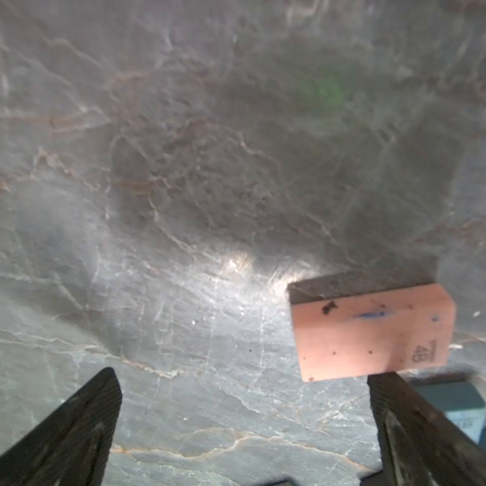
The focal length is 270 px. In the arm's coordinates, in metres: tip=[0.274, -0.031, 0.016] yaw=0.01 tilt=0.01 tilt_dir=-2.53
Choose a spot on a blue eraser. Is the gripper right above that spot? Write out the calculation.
Blue eraser: at (455, 399)
Spot straight below the gripper: (245, 367)
Error right in the image ≈ 0.074 m
Error up in the image ≈ -0.005 m
Image right, in the arm's axes = (cos(yaw), sin(yaw)) = (cos(0.01), sin(0.01)) = (1.000, 0.010)
Image up, in the arm's axes = (-sin(yaw), cos(yaw)) = (-0.010, 1.000)
Move = error right * image right + error up * image up = 0.074 * (1.000, 0.010) + (-0.005) * (-0.010, 1.000) = (0.074, -0.004) m
Target = tip + move = (0.274, -0.031) + (0.074, -0.004) = (0.348, -0.035) m
Length of the move = sqrt(0.074^2 + (-0.004)^2) = 0.074 m
Lined up (within 0.02 m)? 0.074 >= 0.02, so no
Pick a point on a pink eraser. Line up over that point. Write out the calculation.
Pink eraser: at (384, 331)
Spot straight below the gripper: (245, 367)
Error right in the image ≈ 0.042 m
Error up in the image ≈ 0.026 m
Image right, in the arm's axes = (cos(yaw), sin(yaw)) = (cos(0.01), sin(0.01)) = (1.000, 0.010)
Image up, in the arm's axes = (-sin(yaw), cos(yaw)) = (-0.010, 1.000)
Move = error right * image right + error up * image up = 0.042 * (1.000, 0.010) + 0.026 * (-0.010, 1.000) = (0.042, 0.026) m
Target = tip + move = (0.274, -0.031) + (0.042, 0.026) = (0.316, -0.005) m
Length of the move = sqrt(0.042^2 + 0.026^2) = 0.049 m
Lined up to begin with (within 0.02 m)? 0.049 >= 0.02, so no
